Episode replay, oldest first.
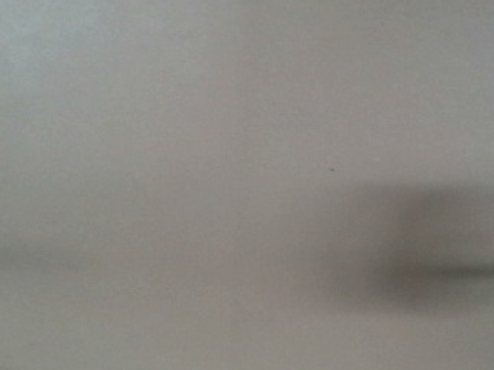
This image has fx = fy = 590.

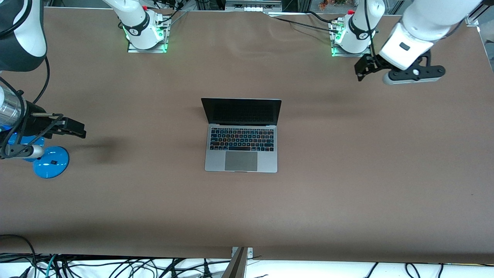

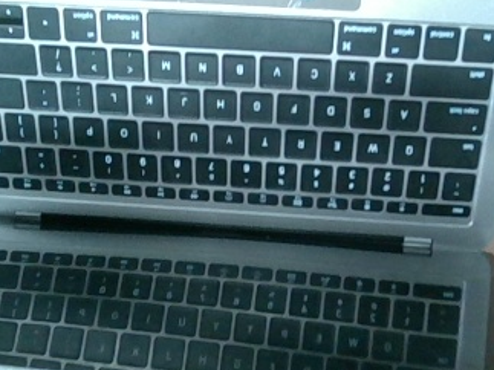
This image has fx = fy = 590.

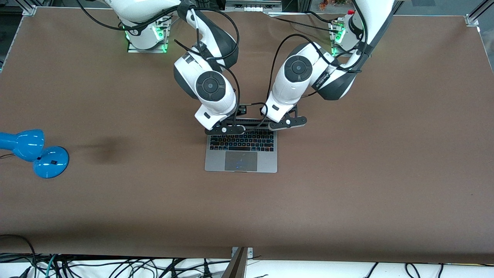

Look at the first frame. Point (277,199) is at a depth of 54.4 cm.
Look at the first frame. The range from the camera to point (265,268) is 55.6 cm.
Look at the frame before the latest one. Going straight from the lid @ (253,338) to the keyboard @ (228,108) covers 16.4 cm.
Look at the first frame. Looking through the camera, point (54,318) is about 57.8 cm away.
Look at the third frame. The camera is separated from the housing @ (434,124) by 29.8 cm.
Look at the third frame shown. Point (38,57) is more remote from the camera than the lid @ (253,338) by 14.4 cm.
